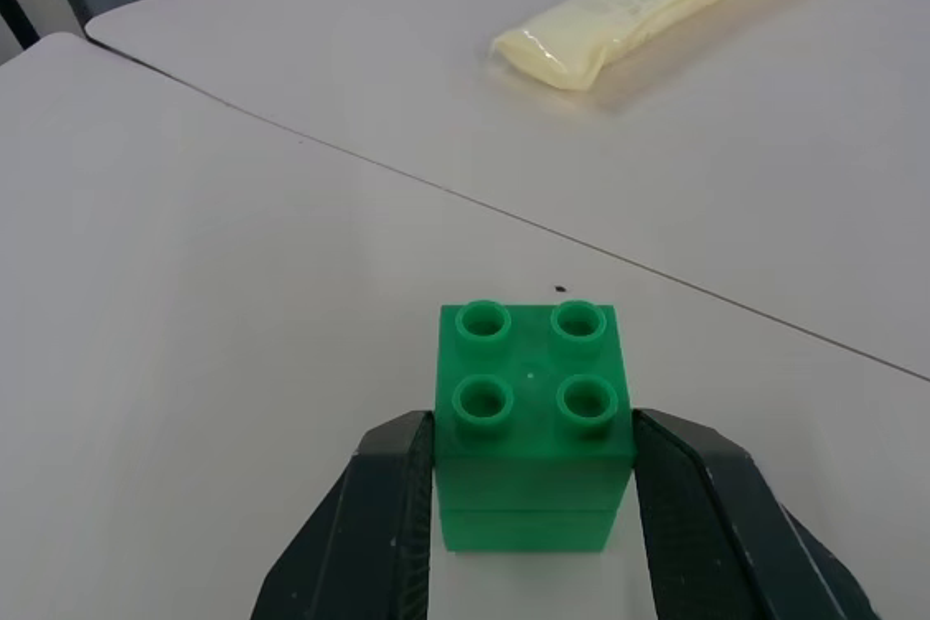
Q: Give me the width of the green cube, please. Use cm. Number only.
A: 2.9
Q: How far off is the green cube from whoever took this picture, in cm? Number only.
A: 9.9
